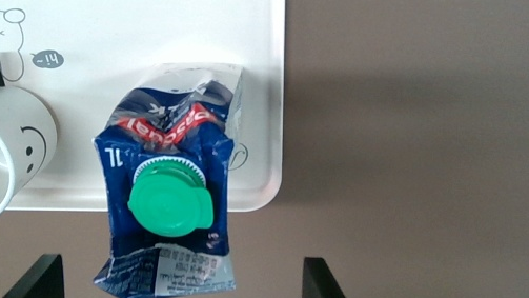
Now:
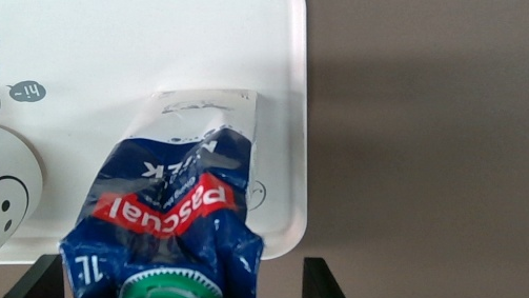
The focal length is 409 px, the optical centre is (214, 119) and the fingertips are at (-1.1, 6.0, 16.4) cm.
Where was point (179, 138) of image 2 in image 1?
[177, 89]
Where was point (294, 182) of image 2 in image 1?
[272, 145]
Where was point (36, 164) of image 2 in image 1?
[52, 122]
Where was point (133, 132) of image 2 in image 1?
[140, 84]
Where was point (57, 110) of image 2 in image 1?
[72, 76]
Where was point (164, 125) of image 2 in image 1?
[165, 80]
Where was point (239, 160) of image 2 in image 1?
[222, 101]
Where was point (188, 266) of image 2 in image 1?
[182, 156]
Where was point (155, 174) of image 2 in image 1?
[158, 111]
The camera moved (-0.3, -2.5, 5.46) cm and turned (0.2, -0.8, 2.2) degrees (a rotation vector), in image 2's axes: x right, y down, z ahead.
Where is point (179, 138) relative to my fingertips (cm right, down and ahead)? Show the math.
In image 1: (177, 89)
Lens distortion: small
Corrected for the turn = (177, 89) rotated by (-0.2, 0.8, -2.2) degrees = (182, 92)
Parallax in y = 92 - 138 = -46 px
Pixels from centre = 92 - 119 = -27 px
Depth = (focal length * move down - pixels from centre * move ahead) / parallax = (409 * (-2.5) - (-27) * 5.46) / (-46) = (-1022.5 - (-147.42)) / (-46) = -875.08 / (-46) = 19.0 cm
Right of the camera = (x - centre x) * depth / focal length = (179 - 214) * 19.0 / 409 = -1.6 cm
Down from the camera = (y - centre y) * depth / focal length = (138 - 119) * 19.0 / 409 = 0.9 cm
From the fingertips = (right, down, depth) - fingertips = (-1.6, 0.9, 19.0) - (-1.1, 6.0, 16.4) = (-0.5, -5.1, 2.6) cm
Between the fingers? no
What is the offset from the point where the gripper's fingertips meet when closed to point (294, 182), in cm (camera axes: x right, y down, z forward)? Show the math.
In image 1: (272, 145)
Lens distortion: small
Corrected for the turn = (272, 145) rotated by (-0.2, 0.8, -2.2) degrees = (279, 144)
Parallax in y = 144 - 182 = -38 px
Pixels from centre = 144 - 119 = 25 px
Depth = (focal length * move down - pixels from centre * move ahead) / parallax = (409 * (-2.5) - 25 * 5.46) / (-38) = (-1022.5 - 136.5) / (-38) = -1159 / (-38) = 30.5 cm
Right of the camera = (x - centre x) * depth / focal length = (294 - 214) * 30.5 / 409 = 6.0 cm
Down from the camera = (y - centre y) * depth / focal length = (182 - 119) * 30.5 / 409 = 4.7 cm
From the fingertips = (right, down, depth) - fingertips = (6.0, 4.7, 30.5) - (-1.1, 6.0, 16.4) = (7.1, -1.3, 14.1) cm
Between the fingers? no
